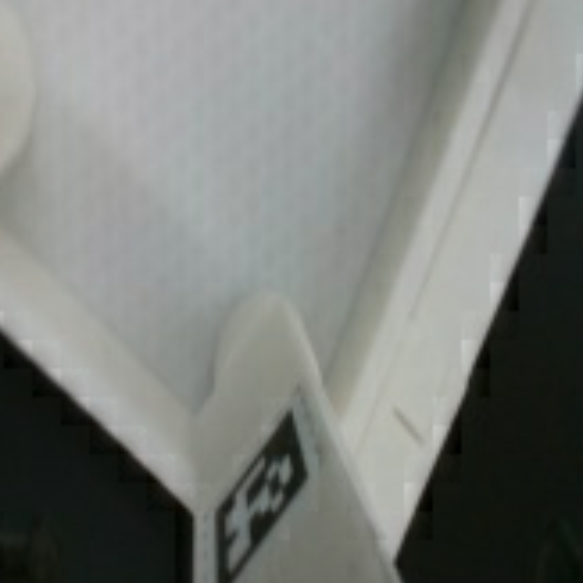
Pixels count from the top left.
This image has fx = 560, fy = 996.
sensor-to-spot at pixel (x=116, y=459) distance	19.2 centimeters
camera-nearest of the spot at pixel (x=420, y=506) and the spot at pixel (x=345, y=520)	the spot at pixel (x=345, y=520)
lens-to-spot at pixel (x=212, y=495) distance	12.8 centimeters
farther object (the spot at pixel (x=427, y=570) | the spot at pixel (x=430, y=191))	the spot at pixel (x=427, y=570)
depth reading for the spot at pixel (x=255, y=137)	18.3 centimeters
